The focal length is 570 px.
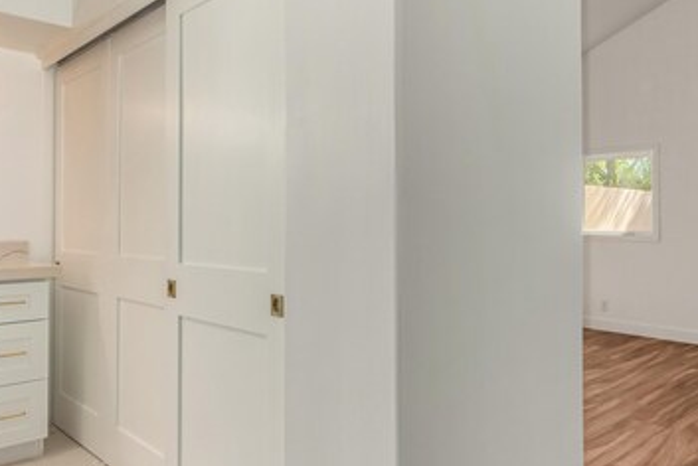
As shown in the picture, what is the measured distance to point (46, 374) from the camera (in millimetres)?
3031

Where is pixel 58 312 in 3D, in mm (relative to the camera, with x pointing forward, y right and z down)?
(3422, -1633, 449)

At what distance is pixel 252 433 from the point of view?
1881 mm

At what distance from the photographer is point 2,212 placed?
3.42 meters

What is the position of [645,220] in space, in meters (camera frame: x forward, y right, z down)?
(5.30, 2.89, -0.13)

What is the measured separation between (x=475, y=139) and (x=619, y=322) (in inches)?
189

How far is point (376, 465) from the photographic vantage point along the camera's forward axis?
1.31 meters

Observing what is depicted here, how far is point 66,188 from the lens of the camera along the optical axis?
3376 mm

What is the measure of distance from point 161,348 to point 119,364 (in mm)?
458

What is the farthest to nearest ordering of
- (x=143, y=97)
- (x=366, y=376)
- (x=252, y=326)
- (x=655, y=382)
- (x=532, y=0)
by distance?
(x=655, y=382), (x=143, y=97), (x=252, y=326), (x=532, y=0), (x=366, y=376)

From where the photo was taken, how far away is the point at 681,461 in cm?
262

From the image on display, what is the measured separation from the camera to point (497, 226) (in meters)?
1.48

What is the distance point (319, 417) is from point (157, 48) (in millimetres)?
1806

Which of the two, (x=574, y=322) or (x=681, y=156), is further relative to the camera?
(x=681, y=156)

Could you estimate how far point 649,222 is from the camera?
5248 mm

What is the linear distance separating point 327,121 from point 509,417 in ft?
3.02

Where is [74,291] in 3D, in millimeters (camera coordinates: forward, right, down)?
(3253, -1473, 310)

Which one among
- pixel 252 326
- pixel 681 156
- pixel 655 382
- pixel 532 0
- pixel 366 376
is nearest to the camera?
pixel 366 376

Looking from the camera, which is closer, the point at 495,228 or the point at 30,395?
the point at 495,228

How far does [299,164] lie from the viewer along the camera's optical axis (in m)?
1.52

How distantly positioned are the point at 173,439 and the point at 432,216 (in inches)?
60.0

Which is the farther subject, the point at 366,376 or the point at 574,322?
the point at 574,322

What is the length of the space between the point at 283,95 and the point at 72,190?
2.06 metres
